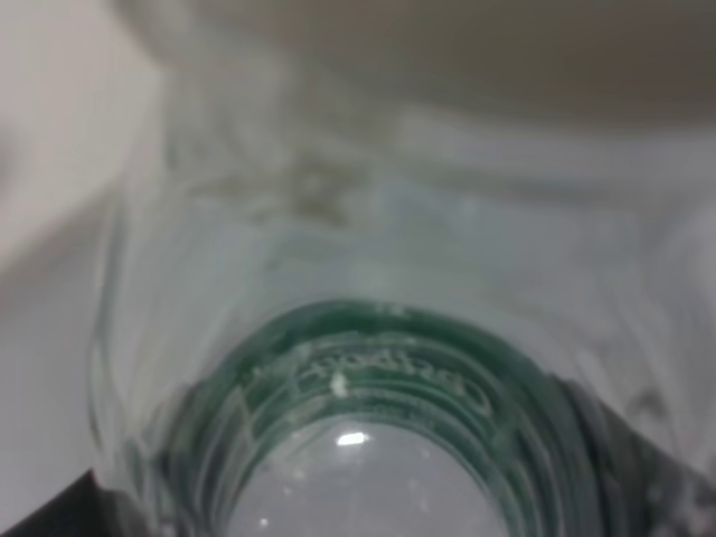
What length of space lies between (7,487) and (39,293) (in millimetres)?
93

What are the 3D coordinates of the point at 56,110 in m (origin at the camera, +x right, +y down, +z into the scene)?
(-0.122, -0.064, 0.278)

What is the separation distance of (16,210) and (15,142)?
0.039 metres

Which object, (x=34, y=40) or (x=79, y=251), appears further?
(x=79, y=251)

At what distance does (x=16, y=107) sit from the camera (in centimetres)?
26.2

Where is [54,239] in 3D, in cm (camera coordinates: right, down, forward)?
(-14.8, -1.4, 33.3)

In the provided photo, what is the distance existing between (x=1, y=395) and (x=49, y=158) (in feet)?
0.339

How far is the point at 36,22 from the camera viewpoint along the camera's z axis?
24.1 cm

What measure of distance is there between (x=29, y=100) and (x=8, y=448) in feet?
0.465

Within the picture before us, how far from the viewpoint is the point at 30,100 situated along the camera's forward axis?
0.264 m

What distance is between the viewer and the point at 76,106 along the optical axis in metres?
0.284

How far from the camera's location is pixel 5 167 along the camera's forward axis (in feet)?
0.917

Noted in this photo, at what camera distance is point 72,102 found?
0.920 feet

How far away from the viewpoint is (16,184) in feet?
0.953

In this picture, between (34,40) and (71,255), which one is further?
(71,255)

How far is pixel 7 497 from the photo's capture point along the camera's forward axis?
27.5 centimetres
